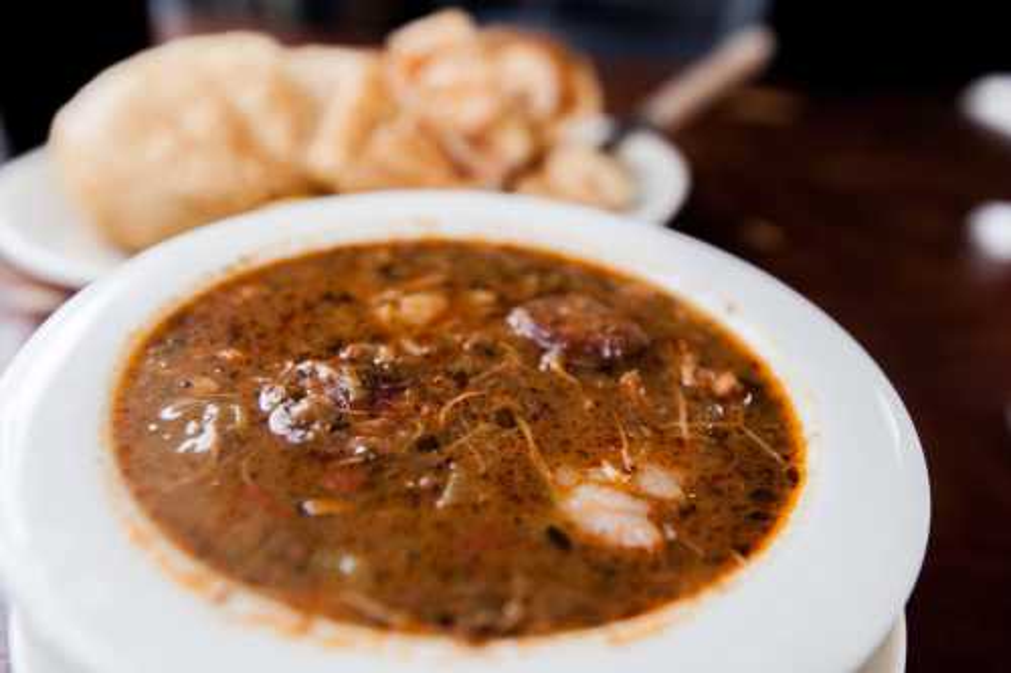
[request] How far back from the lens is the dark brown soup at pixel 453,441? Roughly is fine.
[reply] 11 inches
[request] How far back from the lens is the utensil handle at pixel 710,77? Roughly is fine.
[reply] 19 inches
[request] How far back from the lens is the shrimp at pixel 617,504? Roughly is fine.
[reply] 10 inches
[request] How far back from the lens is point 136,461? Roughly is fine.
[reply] 10 inches
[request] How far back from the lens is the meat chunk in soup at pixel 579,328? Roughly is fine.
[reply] 12 inches
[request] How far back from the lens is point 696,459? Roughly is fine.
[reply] 11 inches
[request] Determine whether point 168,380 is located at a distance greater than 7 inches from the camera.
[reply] Yes
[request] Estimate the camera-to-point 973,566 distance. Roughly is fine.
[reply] 12 inches
